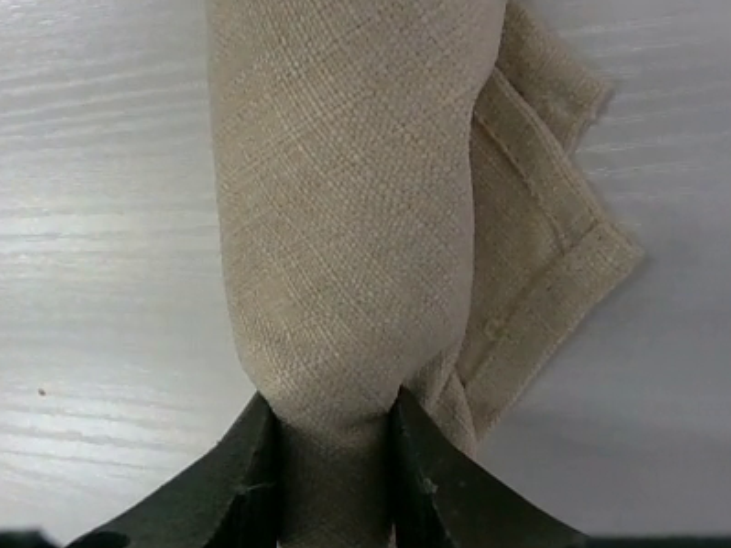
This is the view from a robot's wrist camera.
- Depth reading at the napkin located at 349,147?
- 11.4 centimeters
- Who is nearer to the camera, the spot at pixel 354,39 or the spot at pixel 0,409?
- the spot at pixel 354,39
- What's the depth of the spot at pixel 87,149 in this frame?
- 17.1 centimeters
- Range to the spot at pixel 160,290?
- 17.3 centimeters
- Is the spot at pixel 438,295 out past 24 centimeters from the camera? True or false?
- false
